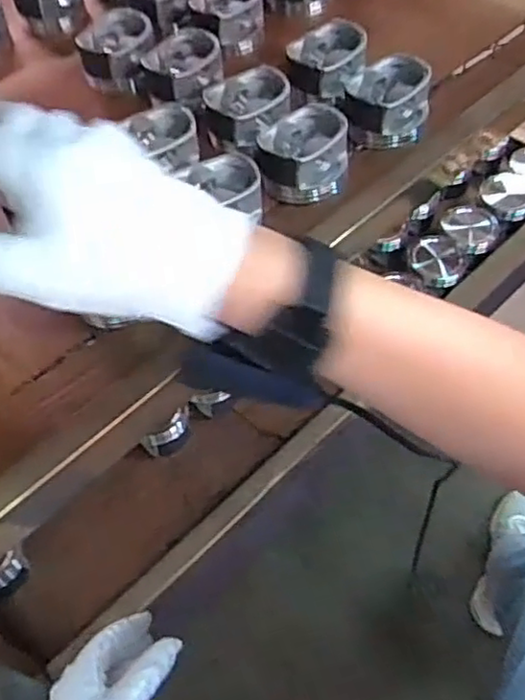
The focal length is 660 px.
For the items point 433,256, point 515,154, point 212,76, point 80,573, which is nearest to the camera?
point 212,76

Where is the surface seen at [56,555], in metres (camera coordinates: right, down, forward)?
(-0.225, 0.224, 0.717)

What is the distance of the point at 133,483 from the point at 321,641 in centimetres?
53.0

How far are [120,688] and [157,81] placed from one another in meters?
0.56

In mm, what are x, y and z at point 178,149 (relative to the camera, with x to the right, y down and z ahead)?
(-72, -172, 572)

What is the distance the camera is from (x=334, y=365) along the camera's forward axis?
299 mm

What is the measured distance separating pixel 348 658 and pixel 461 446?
34.73 inches

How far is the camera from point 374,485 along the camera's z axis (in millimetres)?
1080

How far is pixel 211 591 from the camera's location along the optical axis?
113.4cm

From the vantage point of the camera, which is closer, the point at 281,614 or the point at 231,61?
the point at 231,61

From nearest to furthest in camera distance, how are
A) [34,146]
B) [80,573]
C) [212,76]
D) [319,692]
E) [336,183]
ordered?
[34,146] < [336,183] < [212,76] < [80,573] < [319,692]

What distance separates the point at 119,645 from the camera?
45.8 cm

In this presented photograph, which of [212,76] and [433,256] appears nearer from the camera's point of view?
[212,76]

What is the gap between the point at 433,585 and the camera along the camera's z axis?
1.15 meters

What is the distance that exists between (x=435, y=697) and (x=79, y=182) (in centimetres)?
103.7

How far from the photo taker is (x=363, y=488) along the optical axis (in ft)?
3.58

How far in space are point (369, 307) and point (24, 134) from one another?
0.523 feet

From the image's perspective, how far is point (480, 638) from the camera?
3.662 ft

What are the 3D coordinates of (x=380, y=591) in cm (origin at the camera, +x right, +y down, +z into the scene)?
(19.4, 39.7, 107.8)

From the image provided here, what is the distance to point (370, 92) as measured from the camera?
0.60m

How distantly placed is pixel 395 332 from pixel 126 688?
0.28m

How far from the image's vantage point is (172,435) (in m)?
0.77
